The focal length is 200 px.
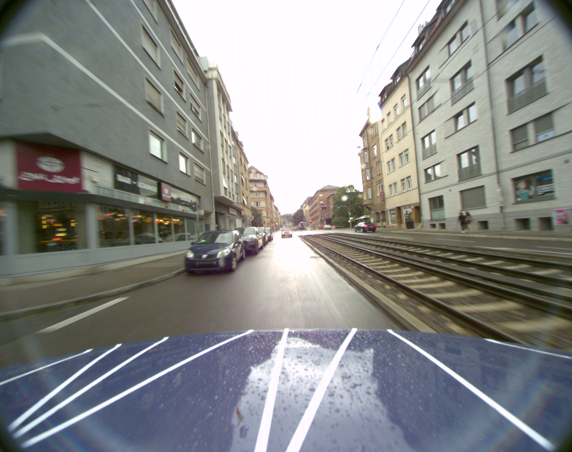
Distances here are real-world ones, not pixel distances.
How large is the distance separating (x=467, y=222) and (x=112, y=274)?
75.8 feet

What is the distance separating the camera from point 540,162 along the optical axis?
1250 centimetres

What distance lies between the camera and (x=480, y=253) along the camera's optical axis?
8.06m

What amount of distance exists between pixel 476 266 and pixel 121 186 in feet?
45.9

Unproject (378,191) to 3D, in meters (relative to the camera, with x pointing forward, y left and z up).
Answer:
(34.81, -15.88, 6.42)

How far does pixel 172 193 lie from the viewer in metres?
12.2

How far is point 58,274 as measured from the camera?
20.5ft

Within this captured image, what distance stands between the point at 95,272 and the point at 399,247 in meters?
14.5

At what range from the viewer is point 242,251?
9537mm

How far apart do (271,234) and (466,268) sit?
60.9 feet

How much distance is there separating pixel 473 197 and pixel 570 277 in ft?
52.2

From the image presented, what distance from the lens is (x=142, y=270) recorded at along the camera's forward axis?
794cm

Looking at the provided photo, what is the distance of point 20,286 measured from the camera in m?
5.75

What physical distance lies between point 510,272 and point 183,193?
16198mm

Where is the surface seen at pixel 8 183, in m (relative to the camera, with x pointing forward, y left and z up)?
(5.90, 8.18, 1.32)

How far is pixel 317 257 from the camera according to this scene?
427 inches

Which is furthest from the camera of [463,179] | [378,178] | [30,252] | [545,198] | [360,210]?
[360,210]

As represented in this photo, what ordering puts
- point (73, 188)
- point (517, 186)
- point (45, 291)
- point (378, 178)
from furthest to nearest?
point (378, 178) > point (517, 186) > point (73, 188) > point (45, 291)

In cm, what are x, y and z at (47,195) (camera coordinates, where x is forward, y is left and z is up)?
(639, 762, 103)

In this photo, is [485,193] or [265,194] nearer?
[485,193]

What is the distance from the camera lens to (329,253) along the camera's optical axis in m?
12.0

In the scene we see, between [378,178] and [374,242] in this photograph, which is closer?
[374,242]

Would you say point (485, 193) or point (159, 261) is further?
point (485, 193)
